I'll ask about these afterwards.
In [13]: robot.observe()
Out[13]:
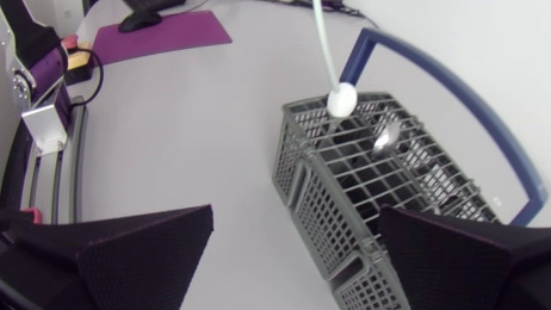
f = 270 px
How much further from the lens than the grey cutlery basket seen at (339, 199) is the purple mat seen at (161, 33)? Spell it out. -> thirty-nine centimetres
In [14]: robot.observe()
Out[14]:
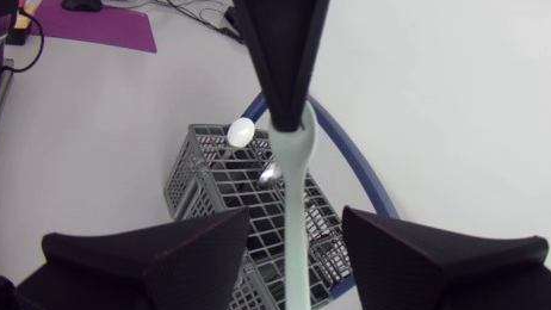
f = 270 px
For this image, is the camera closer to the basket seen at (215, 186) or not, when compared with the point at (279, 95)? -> no
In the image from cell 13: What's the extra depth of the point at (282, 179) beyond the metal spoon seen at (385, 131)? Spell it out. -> ten centimetres
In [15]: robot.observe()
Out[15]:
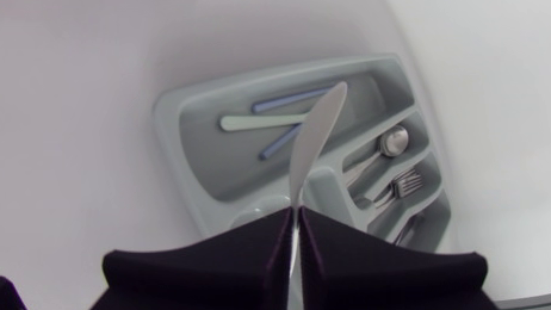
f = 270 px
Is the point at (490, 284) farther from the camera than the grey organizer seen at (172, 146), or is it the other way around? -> the point at (490, 284)
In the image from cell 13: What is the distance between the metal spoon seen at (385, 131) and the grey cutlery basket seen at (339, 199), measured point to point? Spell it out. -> seven centimetres
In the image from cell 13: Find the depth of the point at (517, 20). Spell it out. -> forty-one centimetres
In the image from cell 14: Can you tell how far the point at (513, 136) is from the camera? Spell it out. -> fifty centimetres
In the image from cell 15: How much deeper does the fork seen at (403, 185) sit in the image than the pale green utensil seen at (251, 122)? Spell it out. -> thirteen centimetres
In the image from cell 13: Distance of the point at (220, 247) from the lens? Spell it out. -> twenty-eight centimetres
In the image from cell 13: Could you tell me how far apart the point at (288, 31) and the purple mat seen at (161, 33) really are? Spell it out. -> thirty-four centimetres
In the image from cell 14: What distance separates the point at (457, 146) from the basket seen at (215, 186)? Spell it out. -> sixty-six centimetres
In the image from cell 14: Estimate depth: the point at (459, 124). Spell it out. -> sixty-one centimetres
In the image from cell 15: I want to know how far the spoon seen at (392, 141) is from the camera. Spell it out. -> thirty-six centimetres
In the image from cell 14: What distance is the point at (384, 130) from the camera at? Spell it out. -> seventy-seven centimetres
